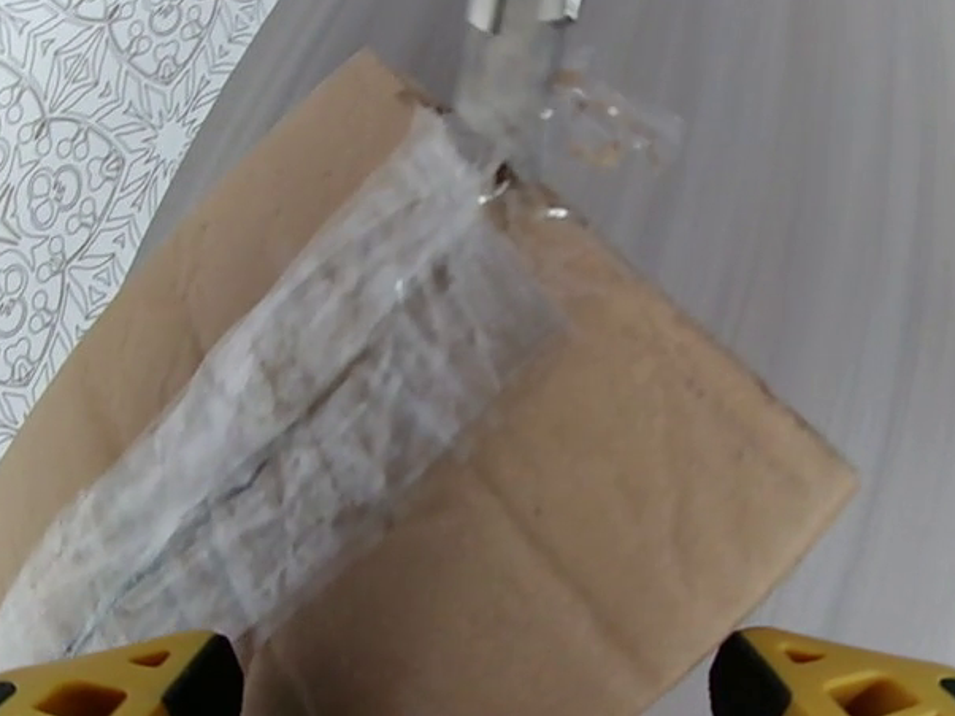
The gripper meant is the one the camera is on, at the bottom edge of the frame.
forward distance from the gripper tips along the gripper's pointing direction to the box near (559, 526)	1.2 cm
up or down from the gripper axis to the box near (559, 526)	up
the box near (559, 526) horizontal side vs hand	right
